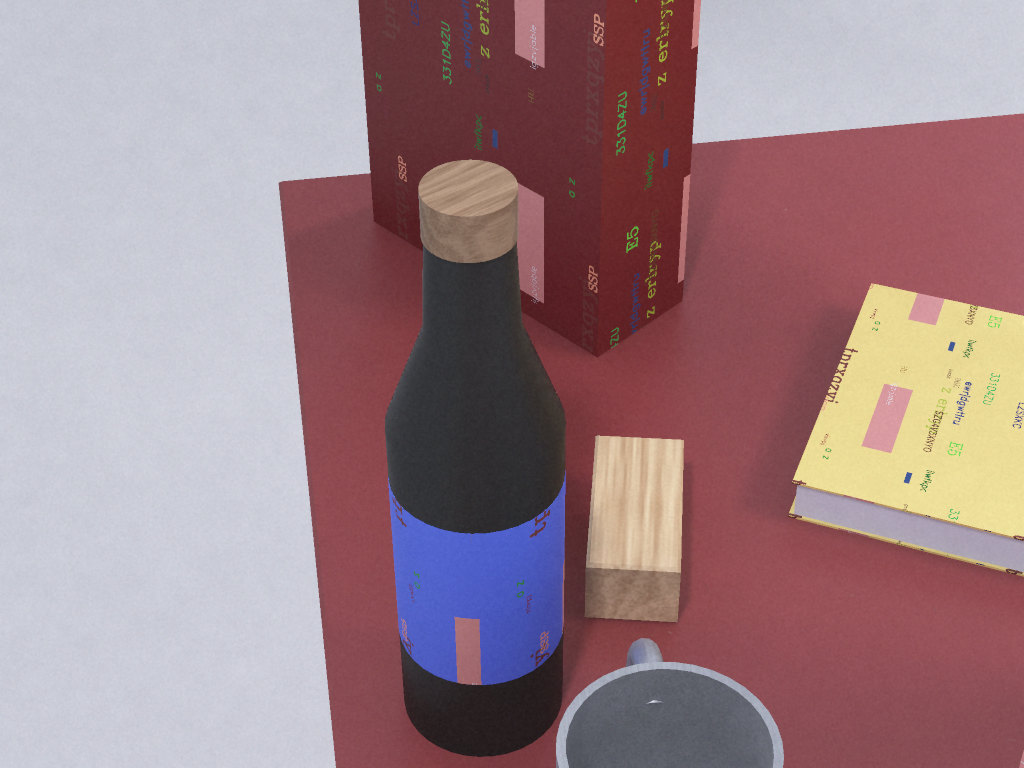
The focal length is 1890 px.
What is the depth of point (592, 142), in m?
0.796
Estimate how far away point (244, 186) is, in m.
2.359
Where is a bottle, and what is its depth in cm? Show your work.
Pixel: (477, 483)
Edges: (387, 458), (564, 458)
Size in pixels = 564 − 387 = 177 px
Physical size ≈ 5.8 cm
Distance = focal length × physical size / size in pixels = 1890 × 5.8 / 177 = 61.9 cm
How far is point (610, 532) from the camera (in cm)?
73.8
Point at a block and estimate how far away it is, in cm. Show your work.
Pixel: (635, 529)
Edges: (589, 526), (681, 531)
Size in pixels = √((681 − 589)² + (531 − 526)²) = 92 px
Physical size ≈ 3.6 cm
Distance = focal length × physical size / size in pixels = 1890 × 3.6 / 92 = 74.0 cm
